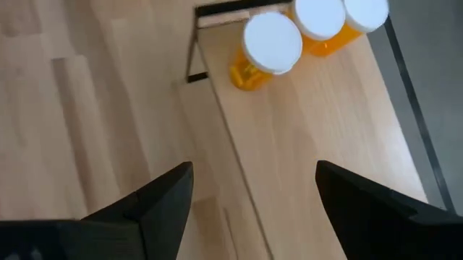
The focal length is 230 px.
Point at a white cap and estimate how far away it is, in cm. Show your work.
Pixel: (272, 40)
Edges: (242, 43), (302, 43)
Apparent size = 302 - 242 = 60 px
Physical size: about 4.4 cm
Distance from the camera = focal length * physical size / apparent size = 230 * 4.4 / 60 = 16.9 cm
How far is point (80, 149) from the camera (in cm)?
31.3
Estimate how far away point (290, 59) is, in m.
0.165
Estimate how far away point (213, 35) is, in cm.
21.9
